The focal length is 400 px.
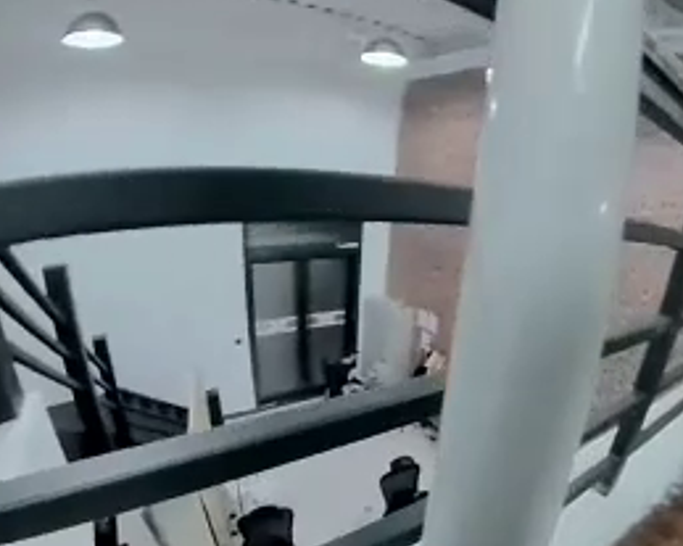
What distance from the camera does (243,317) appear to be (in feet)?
19.27

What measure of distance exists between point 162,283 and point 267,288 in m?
1.53

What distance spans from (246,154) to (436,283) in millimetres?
3159

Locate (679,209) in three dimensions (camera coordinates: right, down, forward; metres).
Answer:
(2.906, -0.741, 2.823)

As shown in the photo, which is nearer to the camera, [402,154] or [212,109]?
[212,109]

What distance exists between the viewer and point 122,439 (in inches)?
159.82

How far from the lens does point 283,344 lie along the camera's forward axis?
6.43 metres

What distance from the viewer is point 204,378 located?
5.69 m

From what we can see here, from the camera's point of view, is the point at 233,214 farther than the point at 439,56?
No

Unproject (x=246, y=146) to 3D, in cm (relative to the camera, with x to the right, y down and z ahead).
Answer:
(-123.8, -165.2, 534.1)

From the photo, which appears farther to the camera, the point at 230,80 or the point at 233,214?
the point at 230,80

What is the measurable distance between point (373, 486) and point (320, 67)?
5.65 metres

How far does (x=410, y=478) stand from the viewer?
362.1cm

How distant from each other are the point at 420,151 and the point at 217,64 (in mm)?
3003

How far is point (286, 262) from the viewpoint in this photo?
6.15m

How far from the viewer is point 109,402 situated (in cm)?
392.8

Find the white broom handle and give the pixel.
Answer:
(547, 162)

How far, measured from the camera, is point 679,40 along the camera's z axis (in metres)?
2.69
